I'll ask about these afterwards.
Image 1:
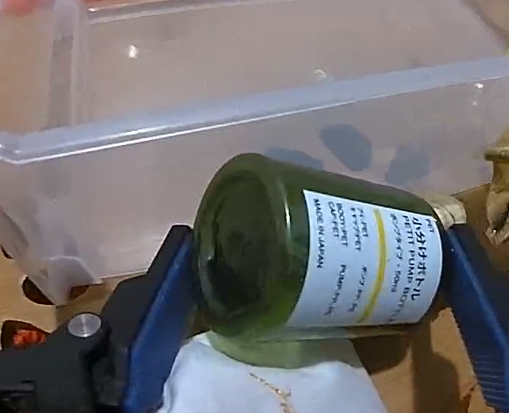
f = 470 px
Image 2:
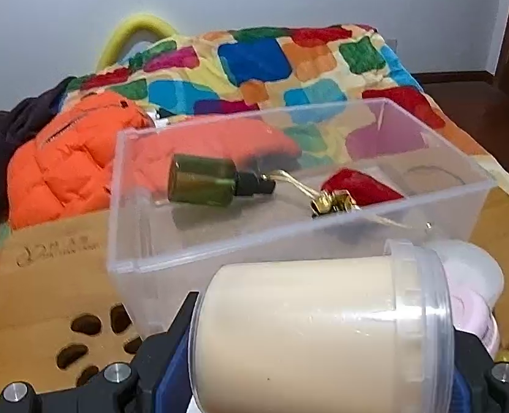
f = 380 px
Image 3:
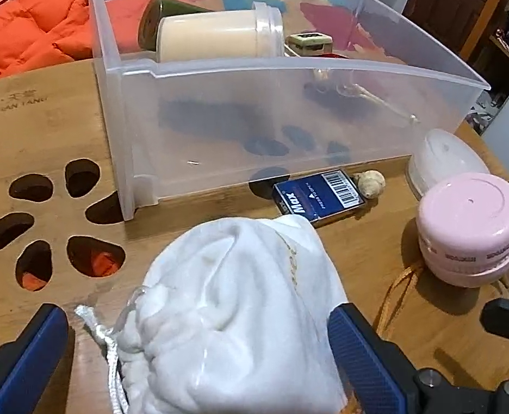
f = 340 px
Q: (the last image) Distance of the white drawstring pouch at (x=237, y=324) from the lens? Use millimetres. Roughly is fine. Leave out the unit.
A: 77
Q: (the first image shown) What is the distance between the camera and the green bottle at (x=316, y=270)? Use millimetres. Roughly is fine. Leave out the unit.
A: 85
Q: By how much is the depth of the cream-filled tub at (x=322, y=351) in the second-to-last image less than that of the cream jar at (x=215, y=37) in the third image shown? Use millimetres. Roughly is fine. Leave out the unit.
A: 78
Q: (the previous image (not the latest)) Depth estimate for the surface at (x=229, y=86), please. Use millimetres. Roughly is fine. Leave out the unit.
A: 826
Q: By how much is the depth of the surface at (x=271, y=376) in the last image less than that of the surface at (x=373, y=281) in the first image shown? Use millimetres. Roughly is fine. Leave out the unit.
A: 27
